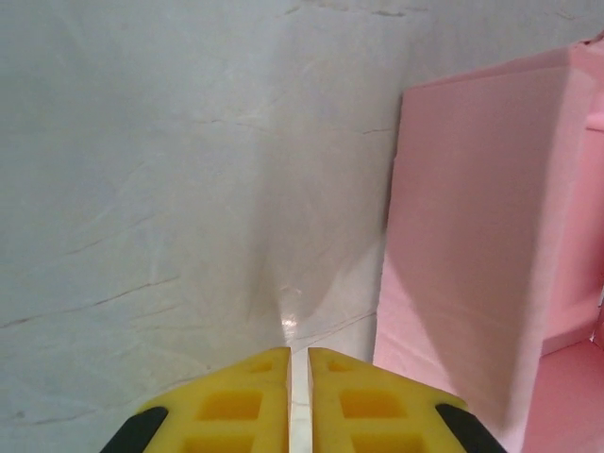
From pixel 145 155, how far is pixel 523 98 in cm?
7.0

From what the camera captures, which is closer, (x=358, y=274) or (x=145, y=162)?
(x=145, y=162)

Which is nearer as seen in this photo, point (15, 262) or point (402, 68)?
point (15, 262)

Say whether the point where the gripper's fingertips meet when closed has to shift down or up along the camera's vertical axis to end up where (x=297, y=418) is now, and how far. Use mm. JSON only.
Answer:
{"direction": "down", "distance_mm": 21}

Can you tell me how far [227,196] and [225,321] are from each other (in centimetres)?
3.0

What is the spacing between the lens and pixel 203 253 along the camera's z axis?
0.265 ft

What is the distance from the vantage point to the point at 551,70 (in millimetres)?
62

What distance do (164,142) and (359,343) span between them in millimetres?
79

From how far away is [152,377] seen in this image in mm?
83

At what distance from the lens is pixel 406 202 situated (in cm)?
9.5

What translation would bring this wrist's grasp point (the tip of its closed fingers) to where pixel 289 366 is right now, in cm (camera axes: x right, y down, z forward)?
(-0.2, -0.5, -1.2)

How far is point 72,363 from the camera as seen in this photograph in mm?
74

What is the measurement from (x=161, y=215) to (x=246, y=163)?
0.02 metres

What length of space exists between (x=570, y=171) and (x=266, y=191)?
5.8cm

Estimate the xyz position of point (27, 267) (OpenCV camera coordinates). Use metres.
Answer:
(-0.048, 0.007, 0.066)

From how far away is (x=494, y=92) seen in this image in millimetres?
71

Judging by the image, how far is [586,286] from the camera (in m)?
0.17

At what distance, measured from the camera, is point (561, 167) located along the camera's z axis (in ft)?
0.21

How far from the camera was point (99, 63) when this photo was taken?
0.06 m

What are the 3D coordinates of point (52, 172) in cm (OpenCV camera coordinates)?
(-4.3, -1.0, 6.4)

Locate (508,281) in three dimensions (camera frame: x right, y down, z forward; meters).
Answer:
(0.041, 0.011, 0.072)

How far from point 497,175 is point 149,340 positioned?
7.9cm

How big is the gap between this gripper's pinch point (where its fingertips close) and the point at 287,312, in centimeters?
1.4

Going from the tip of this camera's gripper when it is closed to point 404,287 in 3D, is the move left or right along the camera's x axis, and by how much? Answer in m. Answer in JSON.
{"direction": "right", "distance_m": 0.028}

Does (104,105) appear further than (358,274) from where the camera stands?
No
